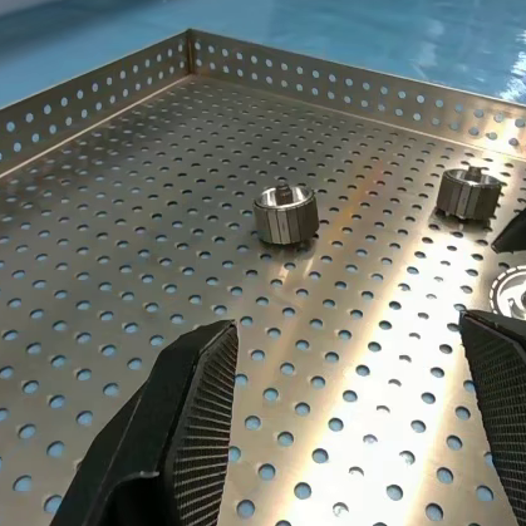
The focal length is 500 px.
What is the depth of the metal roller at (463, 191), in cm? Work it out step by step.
Actual span ≈ 3.3 cm
Edges: (441, 185), (496, 200)
Span in the image = √((496 − 441)² + (200 − 185)²) = 57 px
Distance = focal length × actual span ÷ span in the image = 500 × 3.3 ÷ 57 = 28.9 cm
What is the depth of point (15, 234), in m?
0.273
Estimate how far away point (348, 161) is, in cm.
34.1
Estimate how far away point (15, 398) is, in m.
0.201
